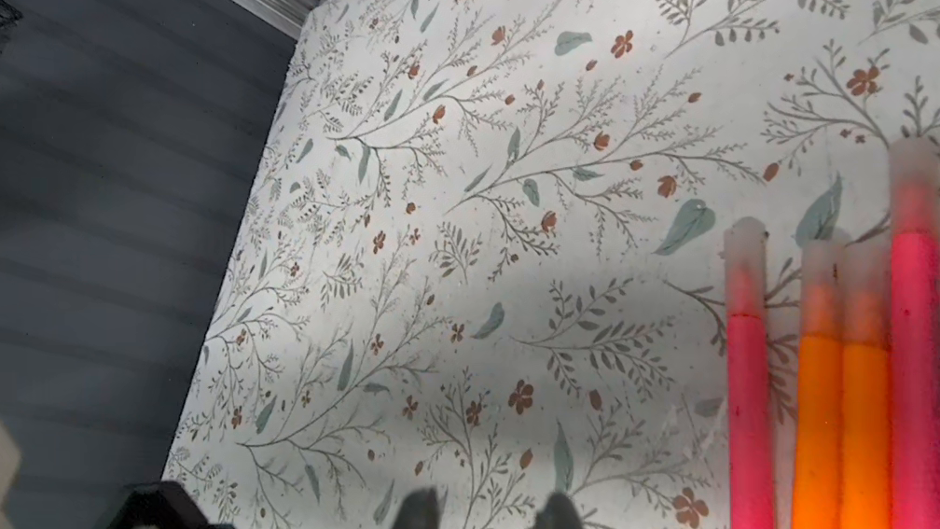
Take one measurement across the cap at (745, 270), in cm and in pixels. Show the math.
True span ≈ 4.1 cm
Edge pixels: (745, 217), (745, 313)
Span in the image = 313 − 217 = 96 px
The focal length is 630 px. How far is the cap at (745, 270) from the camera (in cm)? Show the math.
Distance = focal length × true span ÷ span in the image = 630 × 4.1 ÷ 96 = 26.9 cm
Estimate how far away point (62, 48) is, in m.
0.658
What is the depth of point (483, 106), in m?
0.460
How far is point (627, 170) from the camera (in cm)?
34.1
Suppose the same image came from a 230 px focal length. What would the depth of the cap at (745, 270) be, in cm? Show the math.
Distance = focal length × true span ÷ span in the image = 230 × 4.1 ÷ 96 = 9.8 cm
